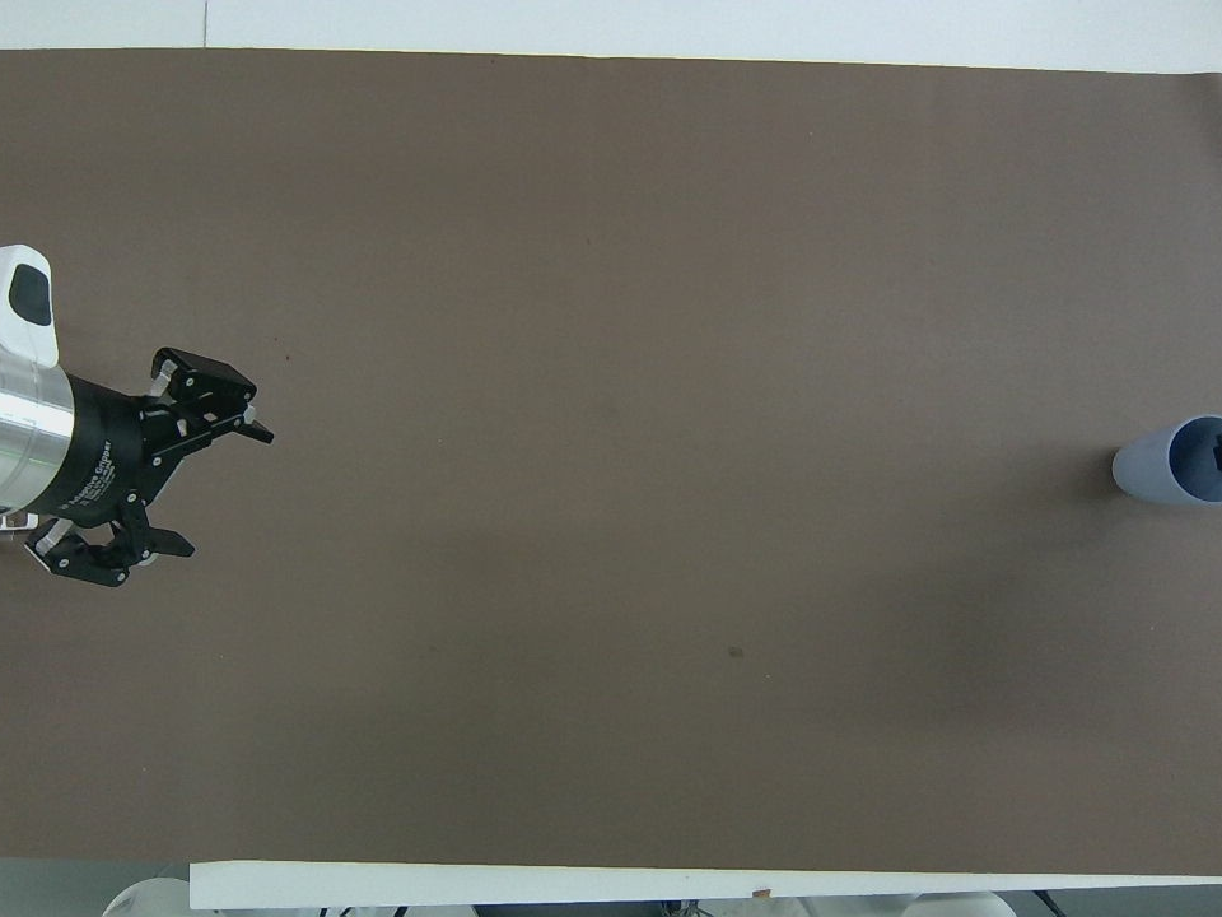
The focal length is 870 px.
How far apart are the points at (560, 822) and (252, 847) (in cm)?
29.1
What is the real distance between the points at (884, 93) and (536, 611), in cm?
63.0
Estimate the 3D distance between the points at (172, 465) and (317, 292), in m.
0.401
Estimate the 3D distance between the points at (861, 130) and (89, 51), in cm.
79.3
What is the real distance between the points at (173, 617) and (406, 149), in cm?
51.4
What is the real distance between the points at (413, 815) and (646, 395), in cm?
45.9
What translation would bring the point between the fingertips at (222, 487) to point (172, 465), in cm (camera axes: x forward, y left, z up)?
-7.9, -0.3, 1.5
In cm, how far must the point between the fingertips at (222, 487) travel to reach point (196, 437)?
8.1
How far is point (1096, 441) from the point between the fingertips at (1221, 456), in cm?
9.9
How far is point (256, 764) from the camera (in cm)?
81.9
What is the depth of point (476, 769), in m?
0.821
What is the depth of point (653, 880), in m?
0.818
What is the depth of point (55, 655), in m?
0.829
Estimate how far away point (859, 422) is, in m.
0.855
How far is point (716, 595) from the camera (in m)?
0.842
